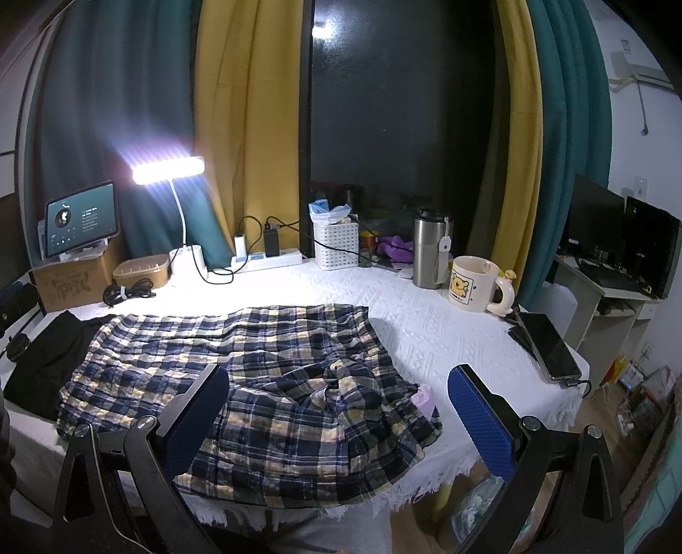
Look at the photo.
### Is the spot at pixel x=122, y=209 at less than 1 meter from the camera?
yep

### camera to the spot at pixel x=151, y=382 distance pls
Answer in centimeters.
About 24.7 centimeters from the camera.

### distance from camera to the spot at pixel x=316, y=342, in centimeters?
Depth: 37.3 centimeters.

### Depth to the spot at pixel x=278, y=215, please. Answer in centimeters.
Somewhere near 66.0 centimeters.

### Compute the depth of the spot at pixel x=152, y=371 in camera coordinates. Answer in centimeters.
The camera is 26.5 centimeters from the spot at pixel x=152, y=371.

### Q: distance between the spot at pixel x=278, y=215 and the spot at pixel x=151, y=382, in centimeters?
It's about 52.2 centimeters.

